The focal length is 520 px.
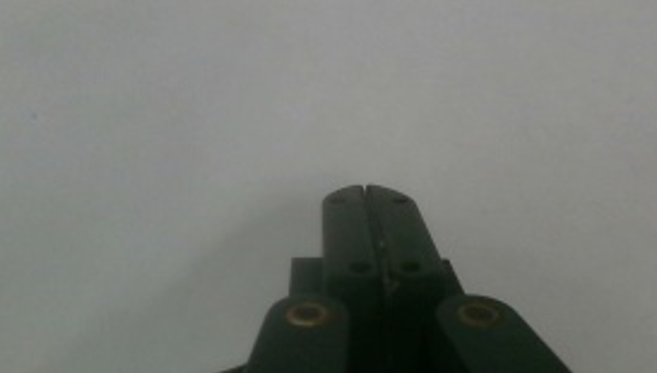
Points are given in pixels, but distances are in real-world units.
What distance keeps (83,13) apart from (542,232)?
12.3 centimetres

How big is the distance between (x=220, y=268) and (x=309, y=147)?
0.035 metres

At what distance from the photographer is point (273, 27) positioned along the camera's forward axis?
0.443ft

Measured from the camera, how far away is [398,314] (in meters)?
0.073

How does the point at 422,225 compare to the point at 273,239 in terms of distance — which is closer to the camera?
the point at 422,225

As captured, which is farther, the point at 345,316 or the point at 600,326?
the point at 600,326

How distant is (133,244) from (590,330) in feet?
0.326

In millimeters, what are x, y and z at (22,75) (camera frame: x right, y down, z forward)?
(-72, -26, 121)

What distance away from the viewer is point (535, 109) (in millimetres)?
134

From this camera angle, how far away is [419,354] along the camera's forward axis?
73 mm

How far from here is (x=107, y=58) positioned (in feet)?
0.411

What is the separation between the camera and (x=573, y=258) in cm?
11.9

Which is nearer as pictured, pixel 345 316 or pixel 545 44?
pixel 345 316

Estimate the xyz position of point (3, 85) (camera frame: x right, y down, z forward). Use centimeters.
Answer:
(-7.6, -2.3, 11.9)

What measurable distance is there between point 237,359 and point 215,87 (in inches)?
2.50

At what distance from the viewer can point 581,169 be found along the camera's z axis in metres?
0.129

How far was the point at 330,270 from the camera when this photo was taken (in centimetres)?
7.5
